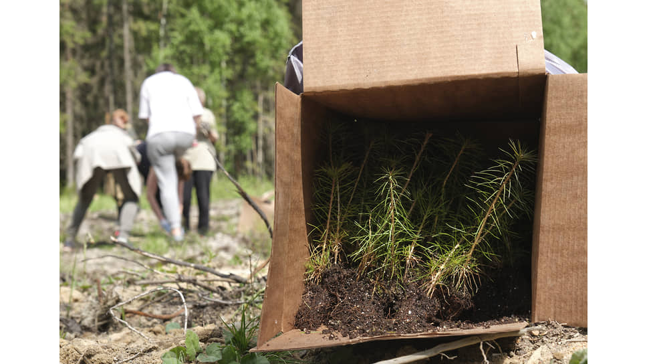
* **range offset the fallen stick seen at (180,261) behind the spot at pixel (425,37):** 1.08 m
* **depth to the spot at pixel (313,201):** 2.48 m
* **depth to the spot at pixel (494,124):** 2.59 m
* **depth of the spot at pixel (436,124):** 2.64 m
